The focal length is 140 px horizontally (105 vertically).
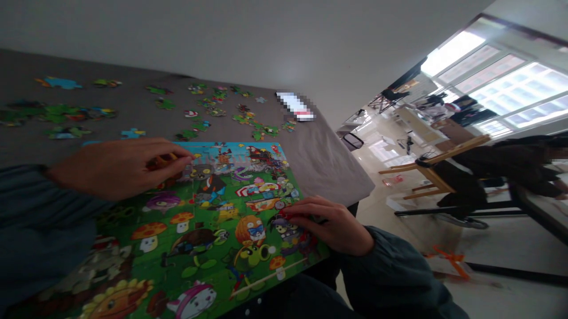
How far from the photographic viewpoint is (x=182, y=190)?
0.207 metres

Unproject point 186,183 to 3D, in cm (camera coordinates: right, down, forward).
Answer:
(-15.4, 4.7, 21.5)

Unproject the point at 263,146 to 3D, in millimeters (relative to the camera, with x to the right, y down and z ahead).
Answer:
(-56, -42, 319)

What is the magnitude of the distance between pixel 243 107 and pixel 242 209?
1.062ft

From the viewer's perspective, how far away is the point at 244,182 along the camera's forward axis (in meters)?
0.250

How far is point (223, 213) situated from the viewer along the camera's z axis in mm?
208

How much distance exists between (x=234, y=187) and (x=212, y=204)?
0.148 feet

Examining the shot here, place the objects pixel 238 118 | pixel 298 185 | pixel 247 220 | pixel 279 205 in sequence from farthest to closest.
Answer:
pixel 238 118 > pixel 298 185 > pixel 279 205 > pixel 247 220

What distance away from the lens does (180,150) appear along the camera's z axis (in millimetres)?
187

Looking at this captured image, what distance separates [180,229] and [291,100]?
48.5 cm

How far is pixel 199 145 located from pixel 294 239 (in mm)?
272

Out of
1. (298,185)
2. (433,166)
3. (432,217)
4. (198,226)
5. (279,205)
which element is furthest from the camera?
(432,217)

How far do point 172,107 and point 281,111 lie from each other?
257mm

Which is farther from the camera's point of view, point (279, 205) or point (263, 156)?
point (263, 156)

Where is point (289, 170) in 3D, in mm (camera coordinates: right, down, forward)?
(2, 29, 305)

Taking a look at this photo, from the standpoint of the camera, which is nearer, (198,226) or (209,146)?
(198,226)

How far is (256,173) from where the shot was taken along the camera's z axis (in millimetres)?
273

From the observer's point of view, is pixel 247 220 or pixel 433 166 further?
pixel 433 166

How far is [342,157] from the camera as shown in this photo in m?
0.411

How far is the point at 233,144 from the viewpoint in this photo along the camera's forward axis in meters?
0.293

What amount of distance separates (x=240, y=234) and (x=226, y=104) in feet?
1.206

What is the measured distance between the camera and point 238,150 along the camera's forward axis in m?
0.287

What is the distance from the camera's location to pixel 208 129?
0.291m
